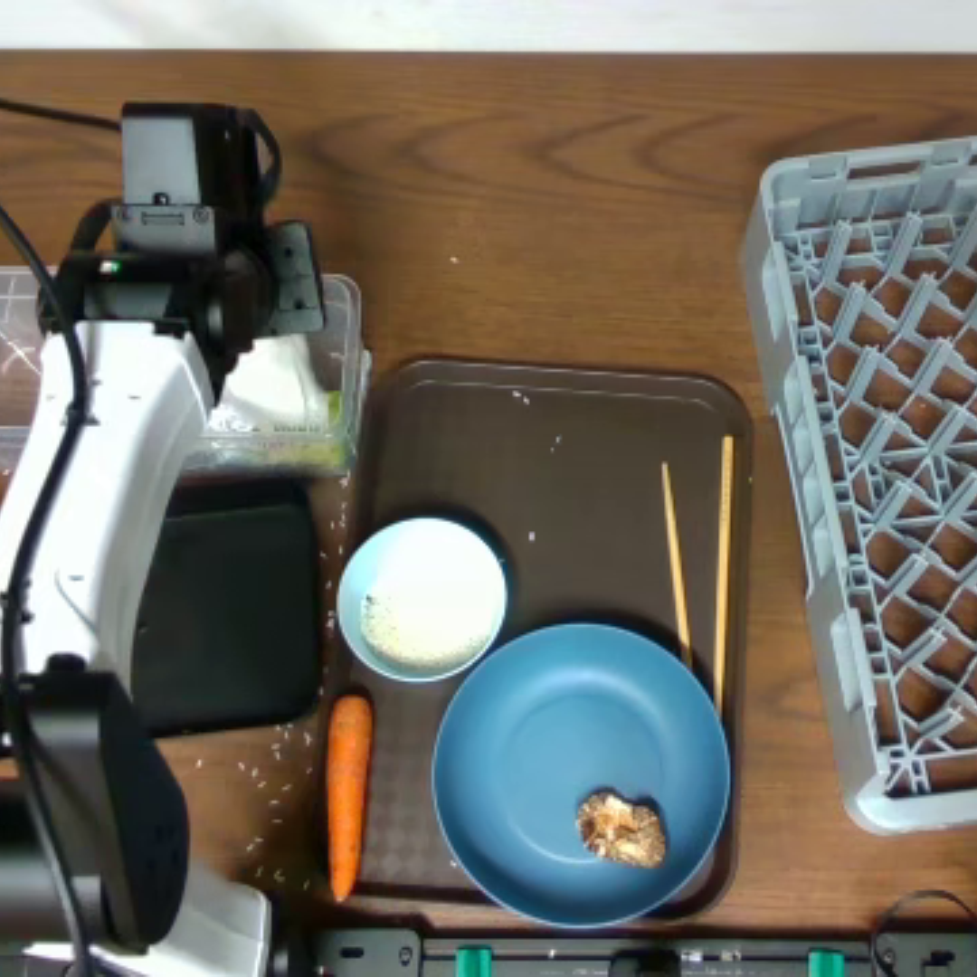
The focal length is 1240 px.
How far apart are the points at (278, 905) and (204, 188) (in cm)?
40.1
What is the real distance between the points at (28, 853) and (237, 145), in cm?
36.1
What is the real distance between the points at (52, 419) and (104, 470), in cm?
4.0
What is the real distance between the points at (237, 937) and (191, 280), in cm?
34.5
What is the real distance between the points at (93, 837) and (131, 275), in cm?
25.8
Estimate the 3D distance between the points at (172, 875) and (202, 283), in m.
0.26
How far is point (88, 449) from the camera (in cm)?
50.1
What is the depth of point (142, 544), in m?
0.51
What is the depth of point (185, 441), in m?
0.56
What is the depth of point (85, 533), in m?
0.48
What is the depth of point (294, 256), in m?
0.73
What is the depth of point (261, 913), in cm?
68.9
